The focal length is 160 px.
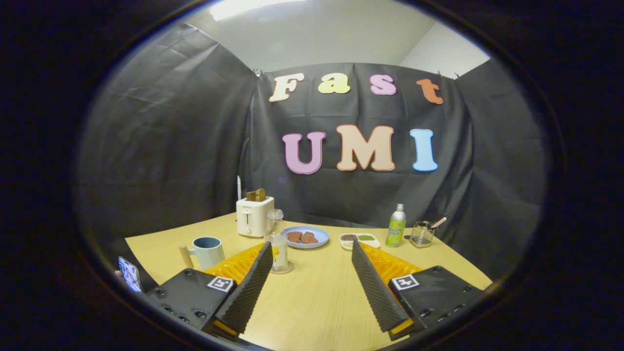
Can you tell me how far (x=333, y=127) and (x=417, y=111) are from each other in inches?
24.27

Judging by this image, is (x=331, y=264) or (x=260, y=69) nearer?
(x=331, y=264)

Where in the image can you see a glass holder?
(422,234)

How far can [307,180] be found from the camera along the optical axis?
3.443 feet

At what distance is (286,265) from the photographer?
0.379 meters

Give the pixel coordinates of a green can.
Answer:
[396, 225]

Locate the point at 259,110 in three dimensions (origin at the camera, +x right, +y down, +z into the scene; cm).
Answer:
(-49.3, -71.0, 119.5)

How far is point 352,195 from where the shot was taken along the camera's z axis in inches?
37.32

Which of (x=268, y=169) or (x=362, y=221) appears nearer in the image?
(x=362, y=221)

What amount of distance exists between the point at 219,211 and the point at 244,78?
1.372 metres

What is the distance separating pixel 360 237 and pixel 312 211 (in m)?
0.473

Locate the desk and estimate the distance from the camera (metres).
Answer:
[317,297], 0.275 metres

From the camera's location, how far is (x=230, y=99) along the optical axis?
100.0 centimetres

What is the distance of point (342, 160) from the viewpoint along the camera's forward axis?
38.12 inches

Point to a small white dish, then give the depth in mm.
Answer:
(348,239), 602 mm

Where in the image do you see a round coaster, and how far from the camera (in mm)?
(284, 270), 376 mm

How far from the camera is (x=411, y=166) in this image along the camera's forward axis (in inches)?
32.60

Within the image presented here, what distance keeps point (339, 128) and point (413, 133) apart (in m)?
0.491

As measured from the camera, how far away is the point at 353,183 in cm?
94.7

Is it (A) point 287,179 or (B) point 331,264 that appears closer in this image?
(B) point 331,264

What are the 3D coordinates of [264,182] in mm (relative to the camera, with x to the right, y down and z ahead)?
(-386, 6, 1155)

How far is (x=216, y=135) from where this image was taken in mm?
945
